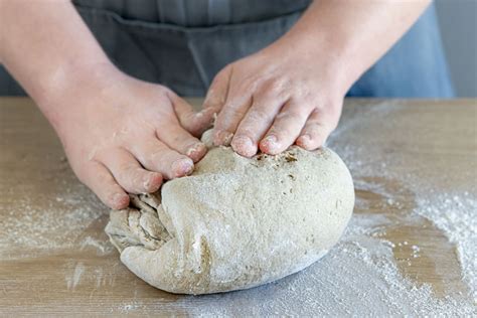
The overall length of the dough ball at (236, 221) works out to 23.0cm.
